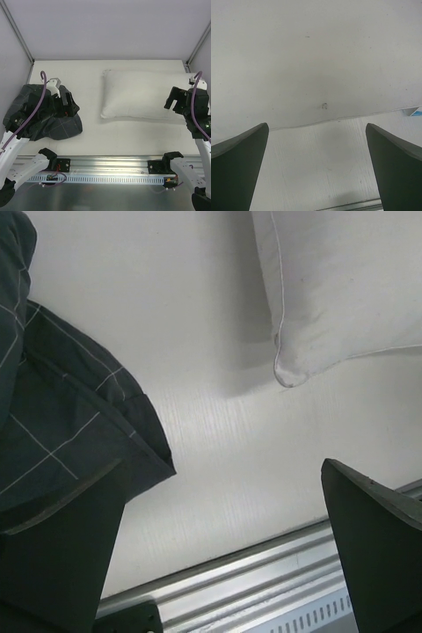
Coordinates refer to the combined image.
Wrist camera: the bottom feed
Question: Check the distance from my fingertips to the pillow at (367, 290). I need it in cm. Format: JSON
Answer: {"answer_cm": 26.2}

